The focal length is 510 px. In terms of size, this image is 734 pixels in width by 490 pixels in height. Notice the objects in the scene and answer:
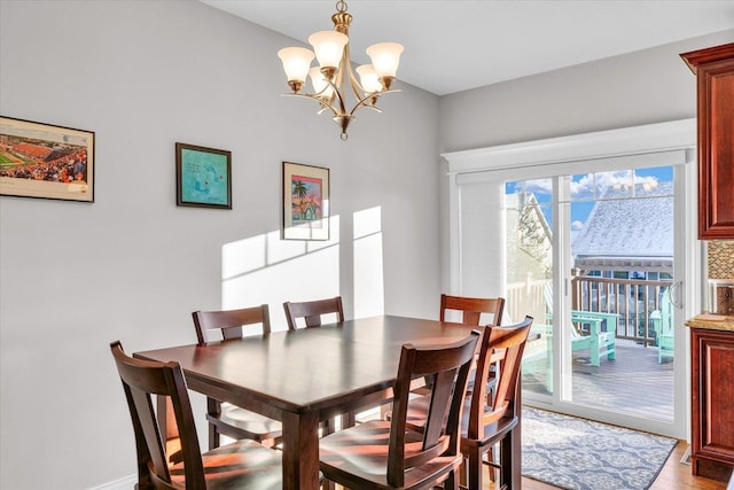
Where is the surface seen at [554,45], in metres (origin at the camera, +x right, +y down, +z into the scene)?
(1.33, -1.42, 3.64)

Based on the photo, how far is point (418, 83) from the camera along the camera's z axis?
14.7 ft

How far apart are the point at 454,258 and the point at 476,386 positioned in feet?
9.36

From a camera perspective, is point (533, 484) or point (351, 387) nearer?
point (351, 387)

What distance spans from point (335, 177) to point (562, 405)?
257 centimetres

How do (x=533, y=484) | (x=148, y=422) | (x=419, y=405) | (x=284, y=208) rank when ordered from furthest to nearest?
(x=284, y=208)
(x=533, y=484)
(x=419, y=405)
(x=148, y=422)

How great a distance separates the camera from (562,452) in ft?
10.8

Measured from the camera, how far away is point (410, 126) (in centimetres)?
453

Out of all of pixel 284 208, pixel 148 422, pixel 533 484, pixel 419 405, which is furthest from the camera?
pixel 284 208

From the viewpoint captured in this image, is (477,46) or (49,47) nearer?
(49,47)

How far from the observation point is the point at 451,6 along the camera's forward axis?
306 cm

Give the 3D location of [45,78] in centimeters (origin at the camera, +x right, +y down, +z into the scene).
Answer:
(-153, -79, 243)

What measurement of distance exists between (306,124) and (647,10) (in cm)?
227

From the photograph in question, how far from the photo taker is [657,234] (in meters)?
3.71

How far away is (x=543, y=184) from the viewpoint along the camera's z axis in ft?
14.0

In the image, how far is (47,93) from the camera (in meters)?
2.44

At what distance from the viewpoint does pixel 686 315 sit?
11.7ft

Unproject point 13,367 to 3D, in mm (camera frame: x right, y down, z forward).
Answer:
(-1603, 556, 2322)

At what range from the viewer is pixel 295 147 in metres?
3.57

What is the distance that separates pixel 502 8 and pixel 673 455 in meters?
3.01

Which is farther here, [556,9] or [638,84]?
[638,84]

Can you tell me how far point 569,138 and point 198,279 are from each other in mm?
2953

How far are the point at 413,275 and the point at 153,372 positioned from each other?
332 cm
